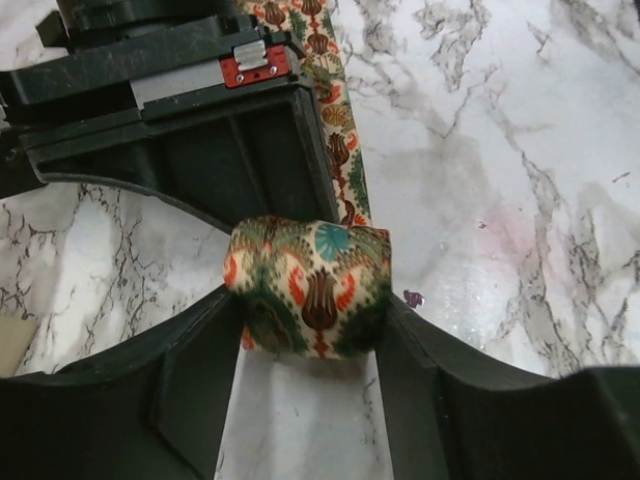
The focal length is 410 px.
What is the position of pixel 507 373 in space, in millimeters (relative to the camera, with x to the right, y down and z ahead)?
(33, 24, 71)

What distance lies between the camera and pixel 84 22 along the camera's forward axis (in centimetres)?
12.5

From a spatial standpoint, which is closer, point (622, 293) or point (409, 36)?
point (622, 293)

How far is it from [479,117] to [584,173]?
5.8cm

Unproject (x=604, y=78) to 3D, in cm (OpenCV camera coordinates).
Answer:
(15.7, -9.0, 22.3)

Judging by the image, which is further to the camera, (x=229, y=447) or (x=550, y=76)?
(x=550, y=76)

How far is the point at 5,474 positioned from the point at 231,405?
0.122 meters

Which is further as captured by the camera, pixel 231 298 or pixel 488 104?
pixel 488 104

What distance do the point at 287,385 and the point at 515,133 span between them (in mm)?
168

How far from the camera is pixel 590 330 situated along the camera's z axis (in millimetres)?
169

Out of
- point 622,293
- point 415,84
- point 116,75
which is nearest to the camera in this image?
point 116,75

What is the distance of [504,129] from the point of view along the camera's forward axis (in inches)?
8.32

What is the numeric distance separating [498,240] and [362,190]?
0.219 feet

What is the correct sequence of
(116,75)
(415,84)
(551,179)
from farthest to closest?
(415,84) > (551,179) > (116,75)

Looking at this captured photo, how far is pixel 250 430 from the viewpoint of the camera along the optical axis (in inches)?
6.18

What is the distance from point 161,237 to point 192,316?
0.312ft

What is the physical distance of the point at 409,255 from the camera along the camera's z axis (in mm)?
185

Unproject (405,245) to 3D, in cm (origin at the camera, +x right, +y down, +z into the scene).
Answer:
(3.9, 0.2, 18.7)

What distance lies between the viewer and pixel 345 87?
215 millimetres

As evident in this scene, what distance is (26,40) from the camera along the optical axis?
247 mm

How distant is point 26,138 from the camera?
0.136 metres

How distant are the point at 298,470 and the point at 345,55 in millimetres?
212

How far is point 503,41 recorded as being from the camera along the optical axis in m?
0.236
